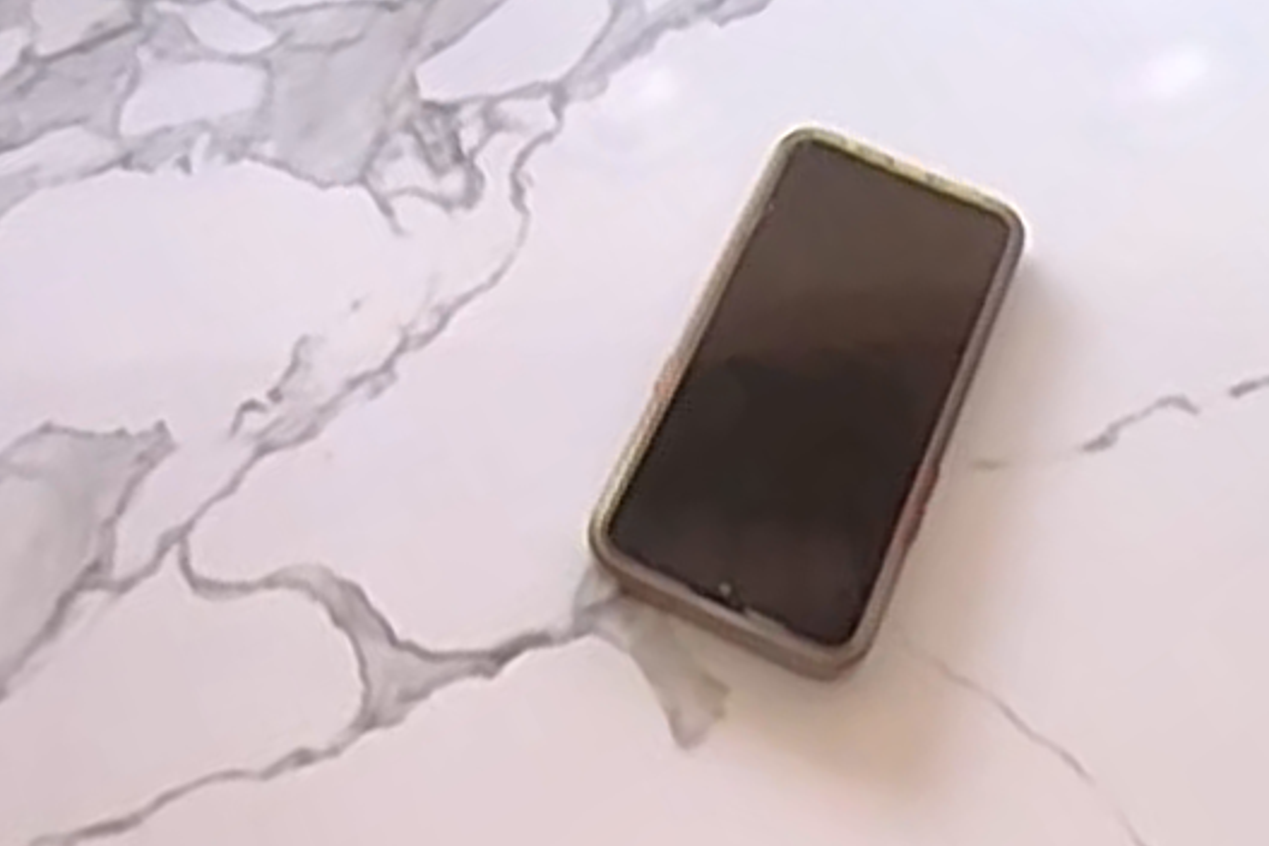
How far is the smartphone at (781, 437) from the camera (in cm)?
50.0
